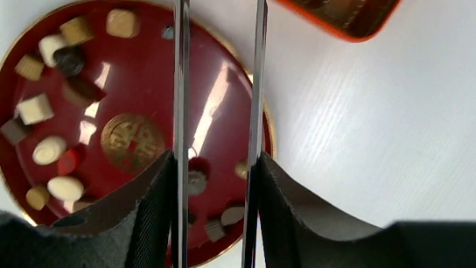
If this image were projected onto a see-through screen, is the gold emblem on the left or right for viewers behind the screen? Answer: Right.
With pixel columns counted from the left edge, is the gold emblem's column minus the centre column negative or positive? Answer: Negative.
To bring the plate at column 129, row 69 to the middle of the view, should the image content be dragged right or left? Answer: Right.
